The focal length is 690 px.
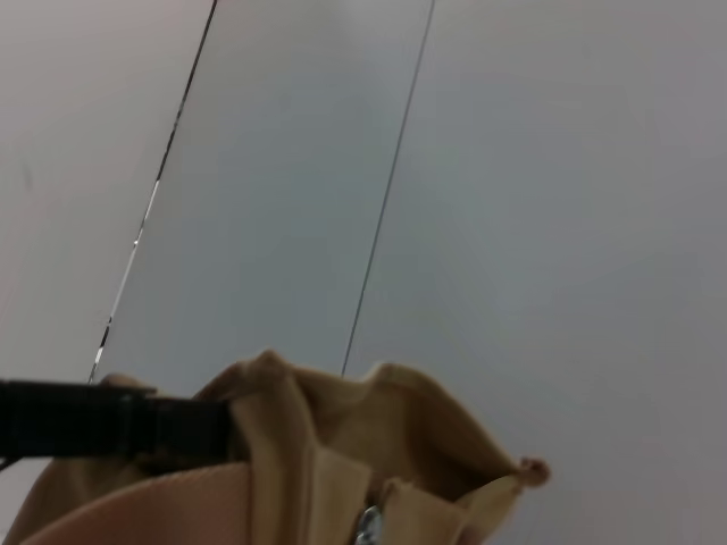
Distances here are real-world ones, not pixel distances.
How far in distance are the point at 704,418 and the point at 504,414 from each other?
152 millimetres

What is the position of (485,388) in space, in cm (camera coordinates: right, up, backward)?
(9.9, -10.0, -59.8)

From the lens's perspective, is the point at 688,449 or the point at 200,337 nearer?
the point at 688,449

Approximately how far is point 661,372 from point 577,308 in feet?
0.278

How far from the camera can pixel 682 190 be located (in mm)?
567

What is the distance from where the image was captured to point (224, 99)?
940mm

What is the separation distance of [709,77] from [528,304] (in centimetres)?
24.4

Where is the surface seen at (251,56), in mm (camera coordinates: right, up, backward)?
(-162, 297, -940)

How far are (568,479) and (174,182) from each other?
64.5 cm

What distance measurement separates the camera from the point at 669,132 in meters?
0.590

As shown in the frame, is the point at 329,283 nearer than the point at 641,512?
No

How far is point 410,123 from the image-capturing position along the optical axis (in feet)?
2.459

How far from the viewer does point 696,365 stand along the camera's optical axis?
1.695ft

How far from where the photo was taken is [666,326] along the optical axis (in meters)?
0.537

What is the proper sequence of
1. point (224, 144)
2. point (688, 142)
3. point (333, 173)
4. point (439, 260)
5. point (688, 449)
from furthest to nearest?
point (224, 144) > point (333, 173) > point (439, 260) > point (688, 142) > point (688, 449)

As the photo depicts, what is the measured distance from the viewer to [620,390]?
0.539 metres

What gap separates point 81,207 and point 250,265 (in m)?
0.255

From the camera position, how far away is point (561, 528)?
0.528 meters

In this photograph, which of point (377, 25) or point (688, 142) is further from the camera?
point (377, 25)

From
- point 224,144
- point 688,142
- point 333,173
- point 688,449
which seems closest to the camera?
point 688,449

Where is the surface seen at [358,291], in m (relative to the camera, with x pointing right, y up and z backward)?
(-0.013, -0.018, -0.711)

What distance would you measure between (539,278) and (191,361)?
42.1cm

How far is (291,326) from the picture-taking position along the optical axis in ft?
2.443
